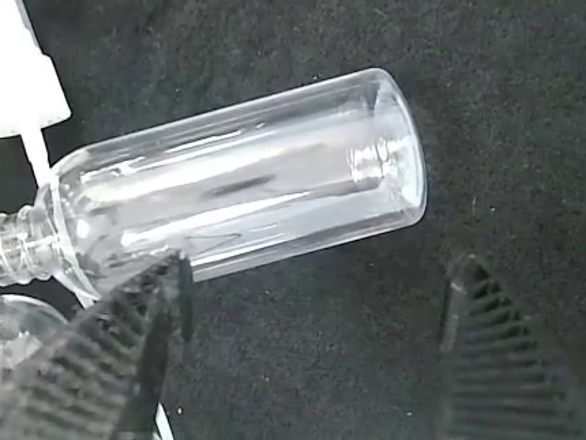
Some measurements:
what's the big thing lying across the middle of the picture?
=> it's a clear, empty-looking bottle lying on its side.
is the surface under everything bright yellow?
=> no, the surface is black.
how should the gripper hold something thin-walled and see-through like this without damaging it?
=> close gently around the middle of its body so the thin walls don't get crushed.
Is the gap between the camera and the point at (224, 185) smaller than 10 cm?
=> No
